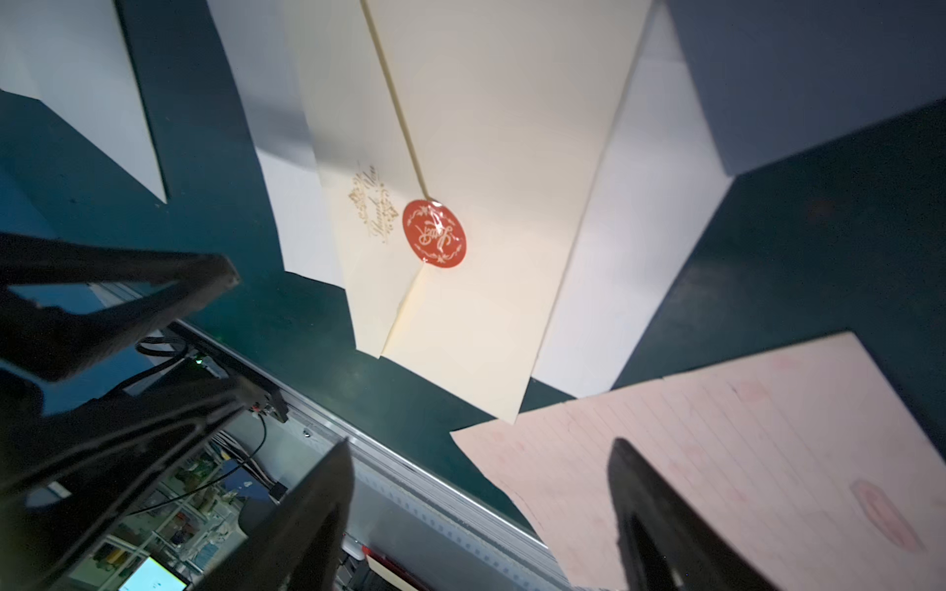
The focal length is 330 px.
### how far left or right do the fingers have to go to be in line with the paper @ (661,183)
Answer in inches.
Close to 2.1 inches to the right.

### how far left or right do the fingers have to go to be in line with the grey-blue sheet @ (803,70)
Answer in inches.
Close to 2.7 inches to the right.

### What depth would a depth sensor at the camera report for the grey-blue sheet @ (803,70) in inches?
Around 2.8 inches.

### how far is the paper @ (661,183) in front of gripper along the direction its pointing
Answer in inches.
Approx. 1.3 inches.

### For alignment with the paper @ (661,183), how much vertical motion in the tool frame does the gripper need in inches?
The paper @ (661,183) is 2.7 inches up.

